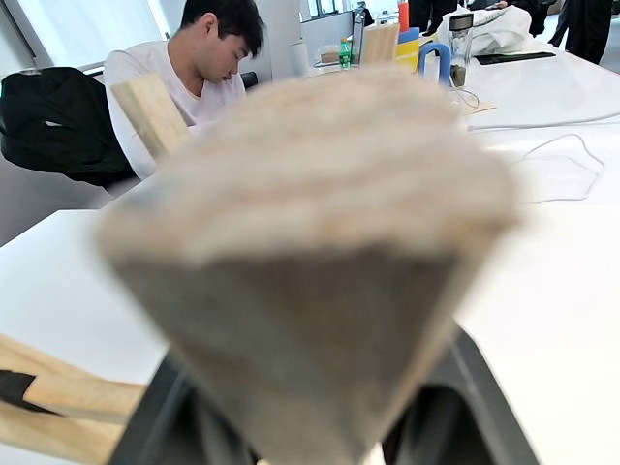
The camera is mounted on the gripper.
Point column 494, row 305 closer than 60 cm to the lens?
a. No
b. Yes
b
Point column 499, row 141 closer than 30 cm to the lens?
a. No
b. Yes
a
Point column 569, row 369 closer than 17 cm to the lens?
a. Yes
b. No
b
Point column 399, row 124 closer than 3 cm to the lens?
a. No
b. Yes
a
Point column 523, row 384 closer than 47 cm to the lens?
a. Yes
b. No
a
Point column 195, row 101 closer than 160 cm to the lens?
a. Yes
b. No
a
